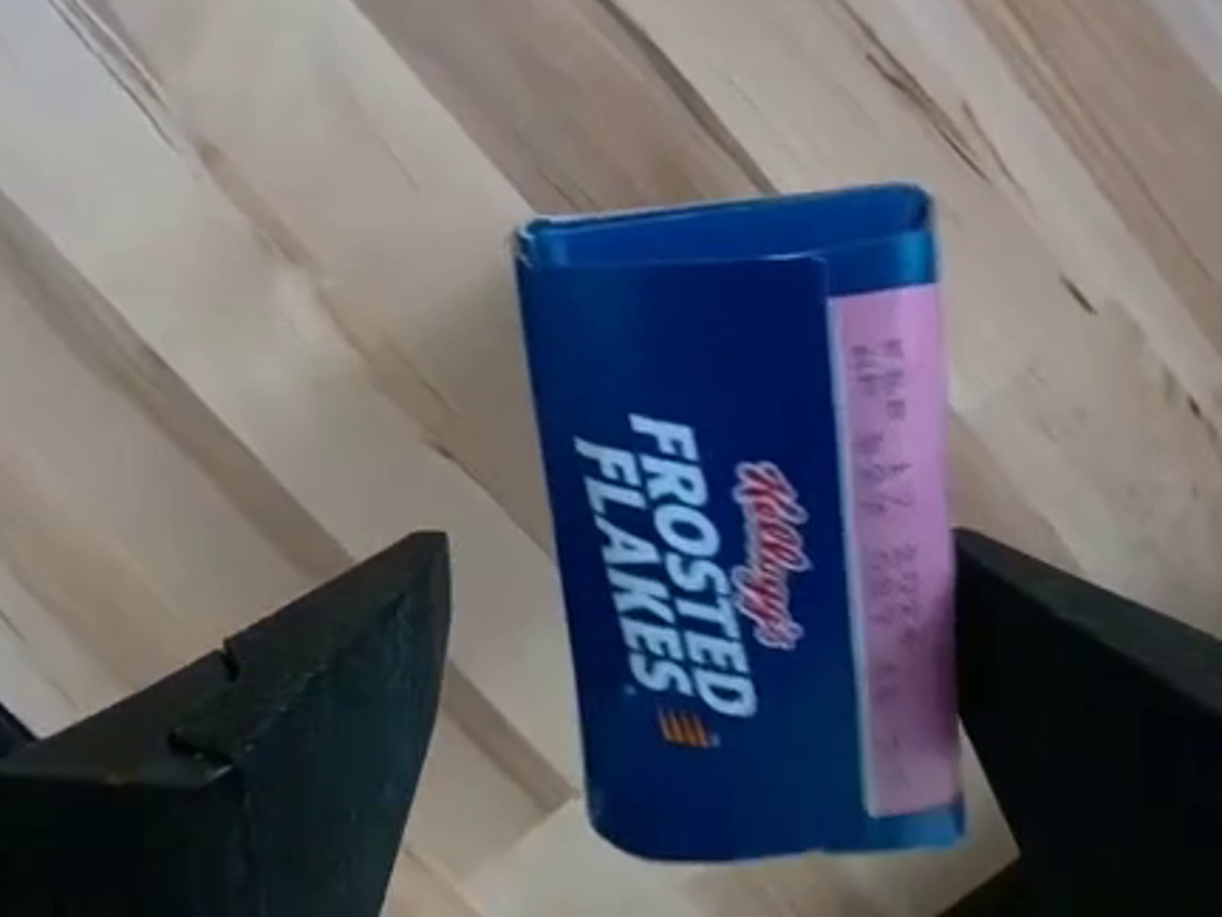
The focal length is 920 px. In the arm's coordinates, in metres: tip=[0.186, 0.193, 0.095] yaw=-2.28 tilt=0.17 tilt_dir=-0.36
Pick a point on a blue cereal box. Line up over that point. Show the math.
Blue cereal box: pixel (725, 578)
Going straight down, the gripper lands at: (705, 565)
Offset right in the image ≈ 0.001 m
Offset up in the image ≈ 0.005 m
Image right, in the arm's axes = (cos(yaw), sin(yaw)) = (cos(-2.28), sin(-2.28)) = (-0.651, -0.759)
Image up, in the arm's axes = (-sin(yaw), cos(yaw)) = (0.759, -0.651)
Move = offset right × image right + offset up × image up = 0.001 × (-0.651, -0.759) + 0.005 × (0.759, -0.651) = (0.003, -0.004) m
Target = tip + move = (0.186, 0.193) + (0.003, -0.004) = (0.189, 0.189) m
Length of the move = √(0.003² + (-0.004)²) = 0.005 m
Lined up already (within 0.02 m)? 0.005 < 0.02, so yes
